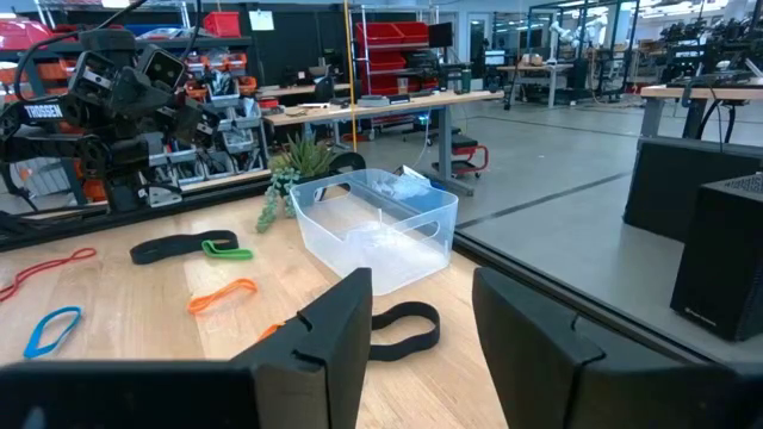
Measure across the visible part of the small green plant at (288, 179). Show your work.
Real span ≈ 15.4 cm
Endpoints: (258, 223), (314, 144)
Span in the image = √((314 − 258)² + (223 − 144)²) = 97 px
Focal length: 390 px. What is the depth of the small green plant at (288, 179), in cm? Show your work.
Distance from the camera = focal length × real span ÷ span in the image = 390 × 15.4 ÷ 97 = 61.9 cm
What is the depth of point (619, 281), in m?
1.811
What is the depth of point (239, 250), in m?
0.514
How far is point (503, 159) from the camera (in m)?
3.875
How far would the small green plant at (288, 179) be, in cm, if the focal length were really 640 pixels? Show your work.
Distance from the camera = focal length × real span ÷ span in the image = 640 × 15.4 ÷ 97 = 101.6 cm
